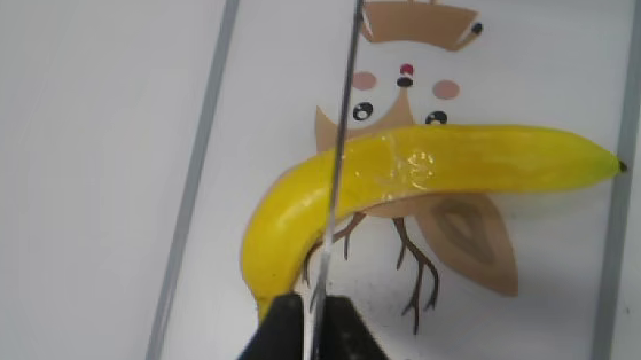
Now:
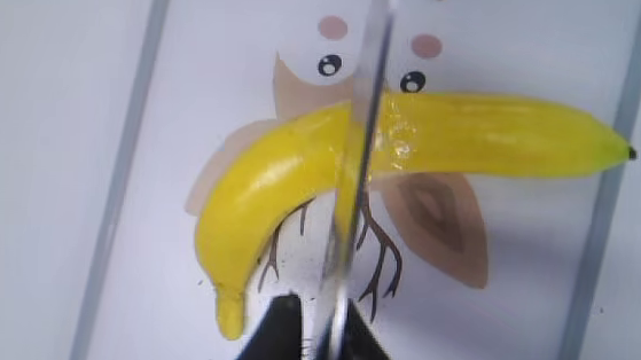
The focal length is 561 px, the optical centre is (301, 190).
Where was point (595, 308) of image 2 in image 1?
[621, 311]
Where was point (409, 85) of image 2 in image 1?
[433, 122]
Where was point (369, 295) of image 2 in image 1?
[412, 309]
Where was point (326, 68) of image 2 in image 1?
[359, 114]
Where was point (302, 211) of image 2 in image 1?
[345, 237]
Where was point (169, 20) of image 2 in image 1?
[226, 84]
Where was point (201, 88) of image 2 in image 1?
[254, 138]
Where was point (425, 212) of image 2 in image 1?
[456, 231]
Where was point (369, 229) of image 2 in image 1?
[407, 250]
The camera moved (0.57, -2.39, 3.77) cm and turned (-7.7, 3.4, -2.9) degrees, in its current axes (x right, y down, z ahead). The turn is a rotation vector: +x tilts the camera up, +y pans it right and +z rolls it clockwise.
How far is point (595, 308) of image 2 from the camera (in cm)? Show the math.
Same point in image 1: (621, 311)
Lens distortion: small
Corrected for the turn = (621, 311) rotated by (7.7, -3.4, 2.9) degrees = (568, 246)
Shift in y = 246 - 308 = -62 px
Pixels from centre = 246 - 190 = 56 px
Depth = (focal length · move down - pixels from centre · move ahead) / shift = (561 · (-2.39) - 56 · 3.77) / (-62) = (-1340.79 - 211.12) / (-62) = -1551.91 / (-62) = 25.0 cm
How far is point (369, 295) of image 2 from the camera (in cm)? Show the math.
Same point in image 1: (412, 309)
Lens distortion: small
Corrected for the turn = (412, 309) rotated by (7.7, -3.4, 2.9) degrees = (372, 236)
Shift in y = 236 - 295 = -59 px
Pixels from centre = 236 - 190 = 46 px
Depth = (focal length · move down - pixels from centre · move ahead) / shift = (561 · (-2.39) - 46 · 3.77) / (-59) = (-1340.79 - 173.42) / (-59) = -1514.21 / (-59) = 25.7 cm
